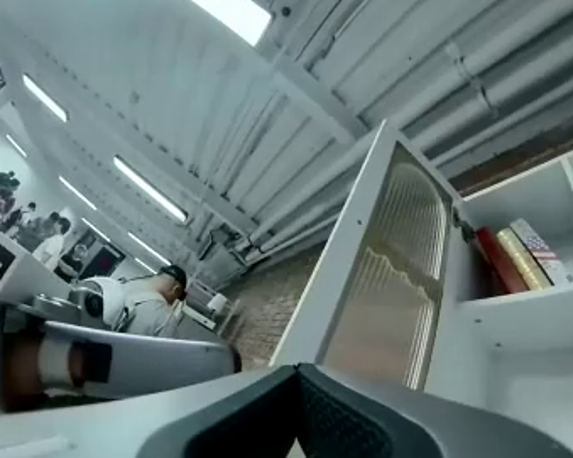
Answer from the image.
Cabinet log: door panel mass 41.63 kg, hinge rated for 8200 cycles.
> I need to know if the point at (190, 48) is closer than 9 ft to the camera. Format: JSON
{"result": true}
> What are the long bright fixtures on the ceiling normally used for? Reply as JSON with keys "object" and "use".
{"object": "ceiling light", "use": "lighting the room"}
> Depth estimate for the point at (433, 328), please. Answer in feet. Format: JSON
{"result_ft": 1.3}
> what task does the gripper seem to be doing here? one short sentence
It seems to be working at a cabinet, possibly opening or closing its door.
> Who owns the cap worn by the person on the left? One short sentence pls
I can't tell from the photo who owns the cap.
> Work out how far the door @ (376, 276) is from the camera's viewpoint. Answer in feet. Format: JSON
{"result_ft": 1.2}
> Roughly how far is the door @ (376, 276) from the point at (433, 328) in the actual scene? Answer in feet. Format: JSON
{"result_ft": 0.5}
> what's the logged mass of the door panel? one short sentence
The door panel's logged mass is 41.63 kg.
